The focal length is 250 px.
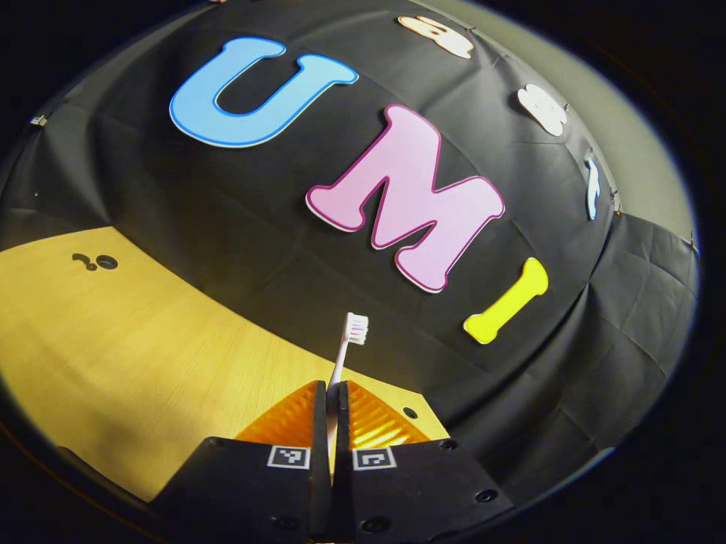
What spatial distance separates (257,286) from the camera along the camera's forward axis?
0.46 metres

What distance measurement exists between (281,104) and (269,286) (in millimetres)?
405

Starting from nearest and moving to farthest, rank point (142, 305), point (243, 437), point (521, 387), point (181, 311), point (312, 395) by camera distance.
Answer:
point (243, 437), point (312, 395), point (142, 305), point (181, 311), point (521, 387)

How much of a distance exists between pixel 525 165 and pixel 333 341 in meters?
0.69

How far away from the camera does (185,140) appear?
302 millimetres

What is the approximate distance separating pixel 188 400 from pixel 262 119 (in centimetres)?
51.7

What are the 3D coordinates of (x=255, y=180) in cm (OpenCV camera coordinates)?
(-18.7, -18.7, 37.3)

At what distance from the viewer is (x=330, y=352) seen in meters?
0.55

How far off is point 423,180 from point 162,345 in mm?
560

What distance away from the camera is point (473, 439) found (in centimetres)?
65.0

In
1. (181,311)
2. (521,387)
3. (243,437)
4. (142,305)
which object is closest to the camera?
(243,437)

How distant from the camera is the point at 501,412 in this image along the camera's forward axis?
648 mm

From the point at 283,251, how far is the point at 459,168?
400 mm

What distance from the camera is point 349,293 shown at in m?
0.49

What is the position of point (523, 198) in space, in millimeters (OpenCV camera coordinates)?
(400, -203, 473)

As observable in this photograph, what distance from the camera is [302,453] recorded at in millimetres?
58

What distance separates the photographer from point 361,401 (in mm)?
109

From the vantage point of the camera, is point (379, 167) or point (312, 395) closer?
point (312, 395)

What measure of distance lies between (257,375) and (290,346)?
0.527 feet

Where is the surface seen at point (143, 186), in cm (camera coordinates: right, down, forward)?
(-45.1, -21.3, 31.7)

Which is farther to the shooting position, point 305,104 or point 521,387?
point 521,387

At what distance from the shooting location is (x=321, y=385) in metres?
0.12

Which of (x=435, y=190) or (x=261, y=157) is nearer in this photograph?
(x=261, y=157)
